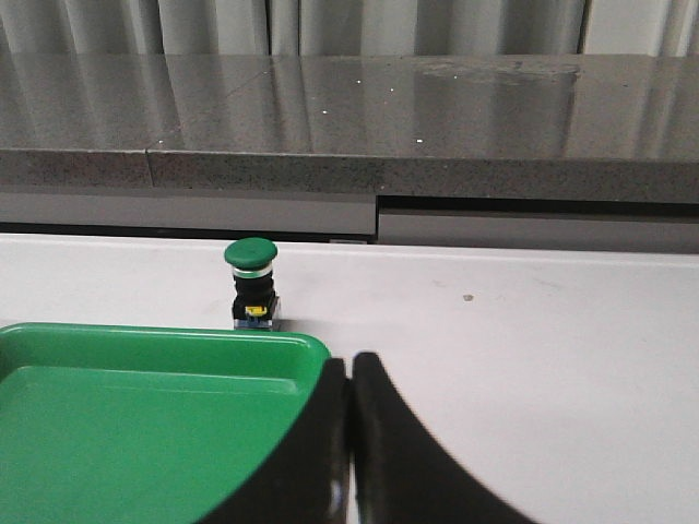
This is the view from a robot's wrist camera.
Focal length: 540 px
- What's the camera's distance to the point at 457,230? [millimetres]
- 546 millimetres.
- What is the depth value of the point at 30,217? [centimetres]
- 59.0 centimetres.
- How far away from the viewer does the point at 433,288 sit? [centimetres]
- 47.8 centimetres.
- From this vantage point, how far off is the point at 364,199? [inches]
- 21.1 inches.
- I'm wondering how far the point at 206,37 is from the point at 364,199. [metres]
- 0.842 metres.
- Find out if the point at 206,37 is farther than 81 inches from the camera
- No.
